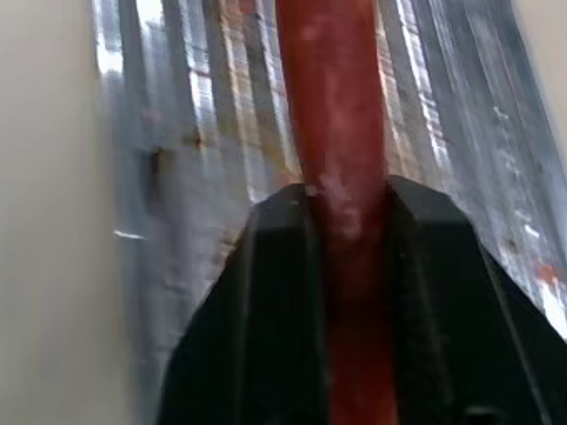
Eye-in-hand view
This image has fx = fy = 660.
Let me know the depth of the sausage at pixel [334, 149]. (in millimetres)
88 mm
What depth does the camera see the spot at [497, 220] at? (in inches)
7.9 in
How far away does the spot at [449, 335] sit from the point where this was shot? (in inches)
2.5 in
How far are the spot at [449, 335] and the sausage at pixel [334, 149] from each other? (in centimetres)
3.3 cm
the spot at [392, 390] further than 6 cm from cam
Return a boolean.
true
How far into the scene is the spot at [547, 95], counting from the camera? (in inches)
8.6 in
